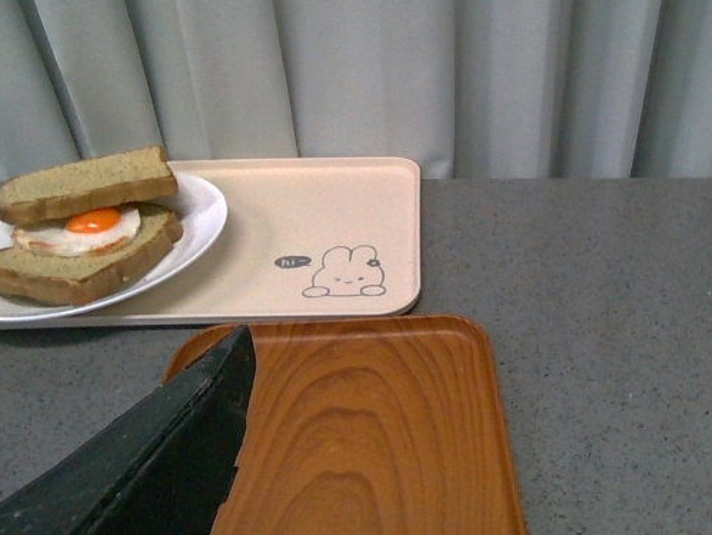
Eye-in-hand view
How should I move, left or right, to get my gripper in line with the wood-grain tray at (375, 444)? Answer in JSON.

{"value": "left"}

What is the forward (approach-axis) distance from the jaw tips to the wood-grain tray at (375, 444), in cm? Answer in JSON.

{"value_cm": 15.3}

